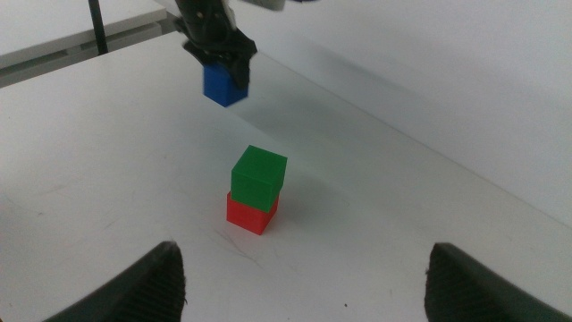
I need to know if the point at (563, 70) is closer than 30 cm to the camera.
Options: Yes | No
No
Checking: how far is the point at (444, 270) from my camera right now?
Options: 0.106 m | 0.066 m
0.106 m
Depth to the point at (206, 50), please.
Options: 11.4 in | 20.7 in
20.7 in
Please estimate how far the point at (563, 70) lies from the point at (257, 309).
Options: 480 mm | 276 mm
480 mm
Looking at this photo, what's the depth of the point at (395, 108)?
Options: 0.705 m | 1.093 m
0.705 m
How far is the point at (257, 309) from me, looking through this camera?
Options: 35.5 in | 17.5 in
17.5 in
